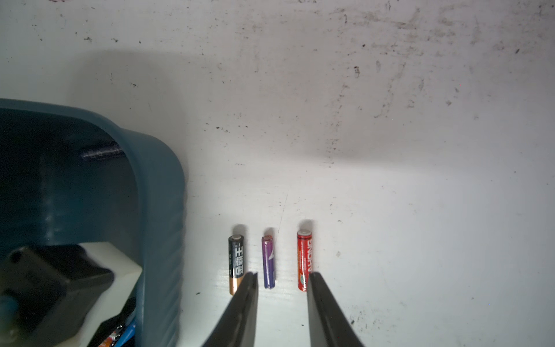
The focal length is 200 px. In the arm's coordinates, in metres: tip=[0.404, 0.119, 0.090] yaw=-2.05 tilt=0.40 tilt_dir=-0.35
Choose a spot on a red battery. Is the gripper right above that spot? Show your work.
Red battery: at (304, 258)
Where the gripper would land: (284, 225)
Error right in the picture ≈ 0.017 m
Error up in the picture ≈ -0.023 m
Picture right, in the arm's axes = (cos(yaw), sin(yaw)) = (cos(-2.05), sin(-2.05)) = (-0.461, -0.887)
Picture up, in the arm's axes = (-sin(yaw), cos(yaw)) = (0.887, -0.461)
Move = error right × picture right + error up × picture up = 0.017 × (-0.461, -0.887) + (-0.023) × (0.887, -0.461) = (-0.028, -0.004) m
Target = tip + move = (0.404, 0.119) + (-0.028, -0.004) = (0.376, 0.115) m
Distance to move = √((-0.028)² + (-0.004)²) = 0.028 m
Lined up (within 0.02 m)? 0.028 ≥ 0.02, so no
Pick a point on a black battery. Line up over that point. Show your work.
Black battery: at (236, 260)
Where the gripper would land: (284, 225)
Error right in the picture ≈ -0.042 m
Error up in the picture ≈ -0.027 m
Picture right, in the arm's axes = (cos(yaw), sin(yaw)) = (cos(-2.05), sin(-2.05)) = (-0.461, -0.887)
Picture up, in the arm's axes = (-sin(yaw), cos(yaw)) = (0.887, -0.461)
Move = error right × picture right + error up × picture up = -0.042 × (-0.461, -0.887) + (-0.027) × (0.887, -0.461) = (-0.005, 0.050) m
Target = tip + move = (0.404, 0.119) + (-0.005, 0.050) = (0.399, 0.169) m
Distance to move = √((-0.005)² + 0.050²) = 0.050 m
Lined up before moving (within 0.02 m)? 0.050 ≥ 0.02, so no
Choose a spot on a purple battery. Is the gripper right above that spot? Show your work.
Purple battery: at (268, 260)
Where the gripper would land: (284, 225)
Error right in the picture ≈ -0.014 m
Error up in the picture ≈ -0.029 m
Picture right, in the arm's axes = (cos(yaw), sin(yaw)) = (cos(-2.05), sin(-2.05)) = (-0.461, -0.887)
Picture up, in the arm's axes = (-sin(yaw), cos(yaw)) = (0.887, -0.461)
Move = error right × picture right + error up × picture up = -0.014 × (-0.461, -0.887) + (-0.029) × (0.887, -0.461) = (-0.019, 0.026) m
Target = tip + move = (0.404, 0.119) + (-0.019, 0.026) = (0.385, 0.145) m
Distance to move = √((-0.019)² + 0.026²) = 0.032 m
Lined up (within 0.02 m)? 0.032 ≥ 0.02, so no
